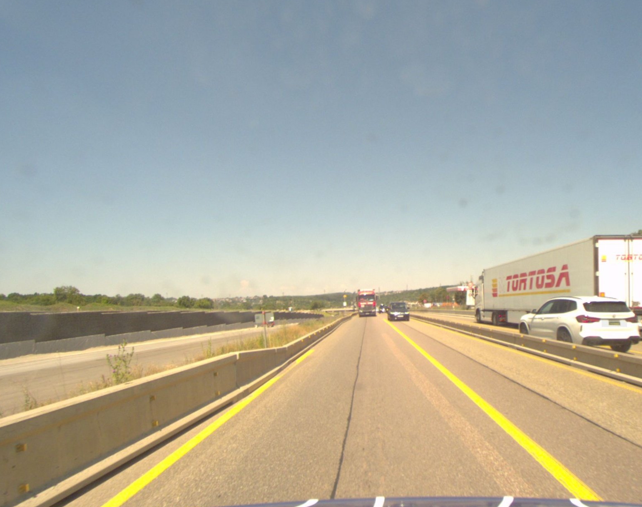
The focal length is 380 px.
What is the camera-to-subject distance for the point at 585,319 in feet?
29.6

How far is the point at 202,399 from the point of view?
5.62 m

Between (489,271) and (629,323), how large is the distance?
17640 millimetres

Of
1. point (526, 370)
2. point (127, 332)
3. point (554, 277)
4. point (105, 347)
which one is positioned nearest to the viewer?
point (526, 370)

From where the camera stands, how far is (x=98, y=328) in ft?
173

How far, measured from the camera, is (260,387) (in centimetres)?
758

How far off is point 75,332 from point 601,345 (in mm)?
54486

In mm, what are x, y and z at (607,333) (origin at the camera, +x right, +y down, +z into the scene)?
(6882, 1851, 7959)

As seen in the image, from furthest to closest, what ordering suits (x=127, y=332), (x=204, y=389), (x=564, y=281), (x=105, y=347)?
(x=127, y=332), (x=105, y=347), (x=564, y=281), (x=204, y=389)

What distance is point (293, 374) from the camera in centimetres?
933

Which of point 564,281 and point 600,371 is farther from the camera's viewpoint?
point 564,281

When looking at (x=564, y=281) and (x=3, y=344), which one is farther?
(x=3, y=344)

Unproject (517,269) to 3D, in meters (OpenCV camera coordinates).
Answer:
(11.22, 0.84, 20.12)

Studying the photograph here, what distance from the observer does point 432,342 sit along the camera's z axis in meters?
15.0

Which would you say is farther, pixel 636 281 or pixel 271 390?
pixel 636 281

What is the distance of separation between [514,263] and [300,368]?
15.9 m

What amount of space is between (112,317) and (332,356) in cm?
5166

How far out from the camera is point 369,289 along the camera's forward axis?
182 feet

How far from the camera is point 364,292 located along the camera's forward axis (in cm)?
5293

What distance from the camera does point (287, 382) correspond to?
8.43 meters

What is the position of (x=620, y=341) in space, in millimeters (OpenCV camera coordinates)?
(7150, 2034, 7839)

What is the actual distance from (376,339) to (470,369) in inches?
352

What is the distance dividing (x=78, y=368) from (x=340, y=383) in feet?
85.7
